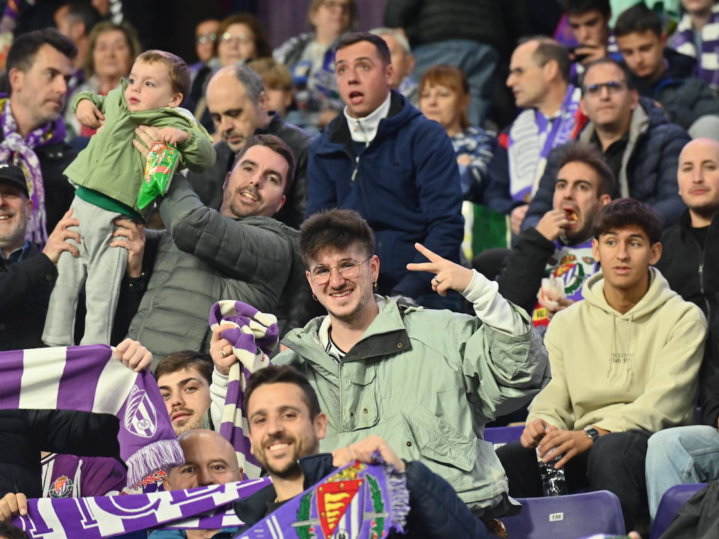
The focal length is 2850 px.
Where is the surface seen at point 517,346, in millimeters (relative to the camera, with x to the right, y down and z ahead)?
(521, 254, 9413)

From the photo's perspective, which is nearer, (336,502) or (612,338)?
(336,502)

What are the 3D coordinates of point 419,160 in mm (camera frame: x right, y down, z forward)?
(283, -513, 13452)

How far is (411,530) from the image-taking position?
8.77 metres

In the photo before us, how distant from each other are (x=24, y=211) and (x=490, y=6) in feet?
26.6

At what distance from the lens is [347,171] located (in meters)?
13.7

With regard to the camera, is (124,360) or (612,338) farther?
(612,338)

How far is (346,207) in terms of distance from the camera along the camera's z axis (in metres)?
13.5

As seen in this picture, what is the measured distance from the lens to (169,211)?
39.2ft

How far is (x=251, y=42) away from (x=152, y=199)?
762cm

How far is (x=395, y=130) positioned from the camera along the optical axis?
45.0 feet

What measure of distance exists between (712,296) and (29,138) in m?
3.62

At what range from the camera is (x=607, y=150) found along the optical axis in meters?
15.9

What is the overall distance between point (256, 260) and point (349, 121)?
6.78ft

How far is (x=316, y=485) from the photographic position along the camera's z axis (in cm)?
857

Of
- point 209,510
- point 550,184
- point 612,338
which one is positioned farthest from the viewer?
point 550,184

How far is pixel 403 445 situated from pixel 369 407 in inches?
11.3

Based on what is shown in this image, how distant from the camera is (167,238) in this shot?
41.4 ft

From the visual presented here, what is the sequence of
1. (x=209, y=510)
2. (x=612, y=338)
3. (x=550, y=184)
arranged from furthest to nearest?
(x=550, y=184)
(x=612, y=338)
(x=209, y=510)

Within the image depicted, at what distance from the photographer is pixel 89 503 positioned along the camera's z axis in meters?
10.1

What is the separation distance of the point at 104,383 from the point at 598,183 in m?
4.70

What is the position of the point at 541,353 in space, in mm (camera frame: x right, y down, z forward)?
(606, 281, 9506)
